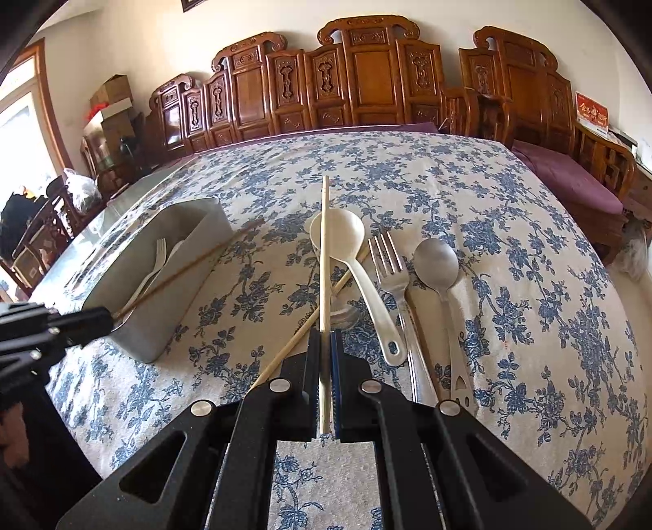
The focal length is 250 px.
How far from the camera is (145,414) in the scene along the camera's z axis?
0.15m

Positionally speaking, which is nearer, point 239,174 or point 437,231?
point 437,231

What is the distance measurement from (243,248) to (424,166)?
1.083ft

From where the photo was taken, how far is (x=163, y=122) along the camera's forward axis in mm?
1356

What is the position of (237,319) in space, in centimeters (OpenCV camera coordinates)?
(-7.8, 3.9, 21.3)

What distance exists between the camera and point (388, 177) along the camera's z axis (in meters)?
0.36

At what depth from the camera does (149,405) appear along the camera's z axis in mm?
156

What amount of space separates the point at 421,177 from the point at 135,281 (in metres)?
0.44

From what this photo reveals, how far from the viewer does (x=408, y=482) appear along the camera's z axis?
4.1cm

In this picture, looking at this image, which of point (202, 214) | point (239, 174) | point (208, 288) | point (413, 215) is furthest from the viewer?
point (239, 174)

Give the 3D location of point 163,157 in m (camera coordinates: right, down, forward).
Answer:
(-1.278, -0.929, 1.528)

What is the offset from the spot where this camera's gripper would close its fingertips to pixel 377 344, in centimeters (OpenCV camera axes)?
(3.8, 1.4, 4.7)

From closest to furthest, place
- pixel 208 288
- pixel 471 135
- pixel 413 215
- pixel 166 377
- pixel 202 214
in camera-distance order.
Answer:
1. pixel 166 377
2. pixel 208 288
3. pixel 413 215
4. pixel 202 214
5. pixel 471 135

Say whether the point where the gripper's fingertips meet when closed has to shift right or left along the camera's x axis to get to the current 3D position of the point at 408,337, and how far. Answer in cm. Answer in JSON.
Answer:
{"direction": "right", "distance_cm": 6.0}

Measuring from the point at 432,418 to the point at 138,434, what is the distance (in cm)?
22.2

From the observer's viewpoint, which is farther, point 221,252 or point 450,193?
point 450,193

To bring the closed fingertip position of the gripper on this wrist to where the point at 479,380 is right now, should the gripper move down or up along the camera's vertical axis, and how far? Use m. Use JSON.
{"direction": "down", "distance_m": 0.036}

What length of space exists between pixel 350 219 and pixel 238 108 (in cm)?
144.6

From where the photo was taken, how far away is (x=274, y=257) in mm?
265

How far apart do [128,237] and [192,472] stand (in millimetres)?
539

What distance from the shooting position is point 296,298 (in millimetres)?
221

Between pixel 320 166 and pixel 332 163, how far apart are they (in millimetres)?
23

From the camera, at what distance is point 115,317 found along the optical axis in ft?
0.74

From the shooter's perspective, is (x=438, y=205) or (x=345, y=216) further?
(x=438, y=205)

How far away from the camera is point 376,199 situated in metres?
0.32

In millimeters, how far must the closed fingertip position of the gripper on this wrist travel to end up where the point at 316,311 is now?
74

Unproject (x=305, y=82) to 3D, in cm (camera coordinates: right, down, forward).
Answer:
(-10.1, -101.8, 103.9)
